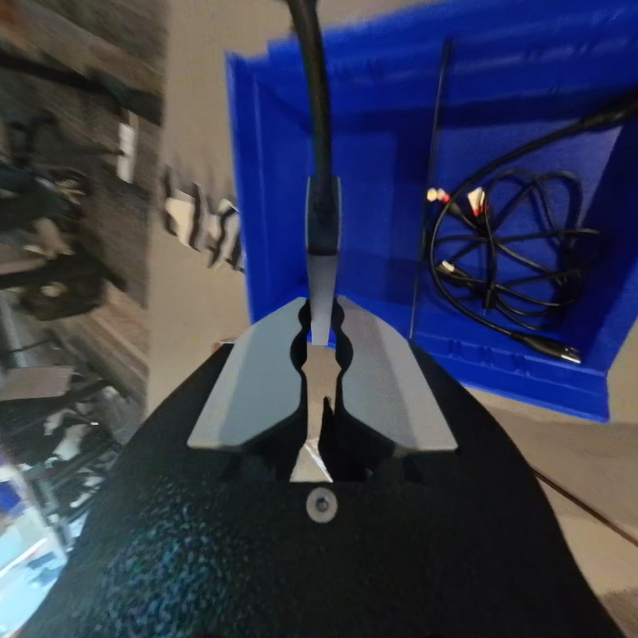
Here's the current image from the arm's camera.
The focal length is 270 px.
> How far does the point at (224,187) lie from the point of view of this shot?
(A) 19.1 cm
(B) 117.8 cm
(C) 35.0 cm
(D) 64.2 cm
C
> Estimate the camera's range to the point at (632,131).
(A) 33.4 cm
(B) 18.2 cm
B
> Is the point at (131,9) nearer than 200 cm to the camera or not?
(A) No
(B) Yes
B
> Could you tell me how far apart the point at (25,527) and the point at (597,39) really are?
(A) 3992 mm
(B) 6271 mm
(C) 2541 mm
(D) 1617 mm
B
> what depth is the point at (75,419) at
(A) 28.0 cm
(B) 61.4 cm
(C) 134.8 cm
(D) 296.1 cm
D
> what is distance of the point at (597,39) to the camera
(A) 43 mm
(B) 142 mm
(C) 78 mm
B
